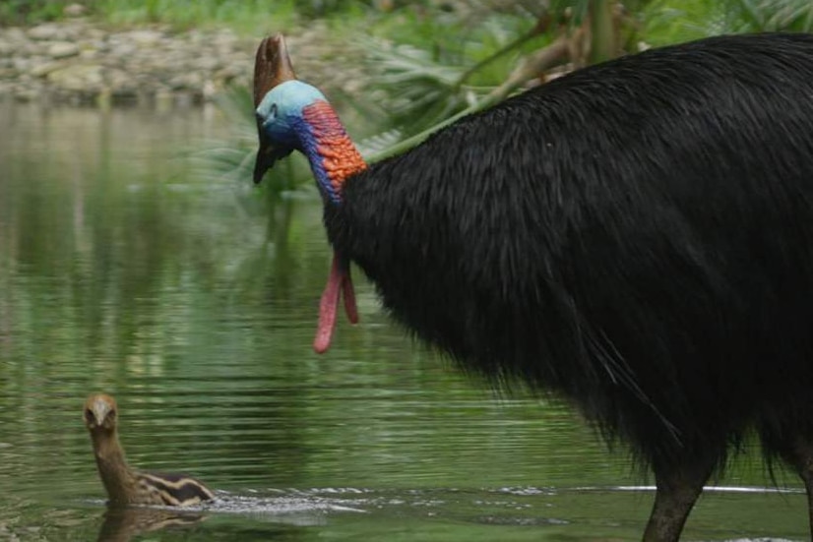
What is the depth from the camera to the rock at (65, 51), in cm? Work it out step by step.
Edges: (47, 51), (79, 47)
Actual size parallel to the image plane ≈ 35.8 cm
Size in the image = √((79 - 47)² + (51 - 47)²) = 32 px
Focal length ≈ 2460 px
Depth = focal length · actual size / size in the image = 2460 · 35.8 / 32 = 2752.1 cm
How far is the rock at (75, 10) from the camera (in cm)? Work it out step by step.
Edges: (62, 9), (85, 9)
Actual size parallel to the image plane ≈ 27.2 cm
Size in the image = 85 - 62 = 23 px
Depth = focal length · actual size / size in the image = 2460 · 27.2 / 23 = 2909.2 cm
